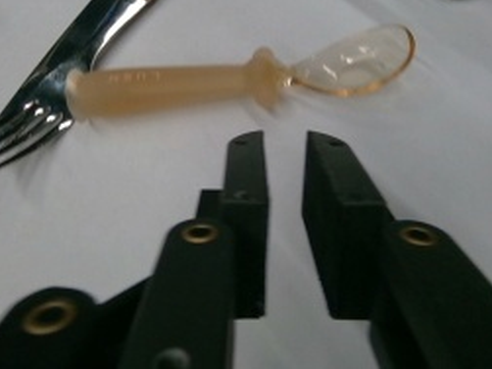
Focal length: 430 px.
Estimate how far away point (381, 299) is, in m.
0.07
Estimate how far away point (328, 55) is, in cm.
16.8
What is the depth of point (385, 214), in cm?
7.3
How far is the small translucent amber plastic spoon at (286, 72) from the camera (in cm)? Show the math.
Real span ≈ 13.2 cm
Endpoints: (70, 105), (411, 54)
Span in the image = √((411 − 70)² + (105 − 54)²) = 345 px
Distance from the camera = focal length × real span / span in the image = 430 × 13.2 / 345 = 16.5 cm
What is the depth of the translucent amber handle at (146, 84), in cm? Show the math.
Real span ≈ 8.1 cm
Endpoints: (67, 89), (284, 77)
Span in the image = √((284 − 67)² + (89 − 77)²) = 217 px
Distance from the camera = focal length × real span / span in the image = 430 × 8.1 / 217 = 16.1 cm
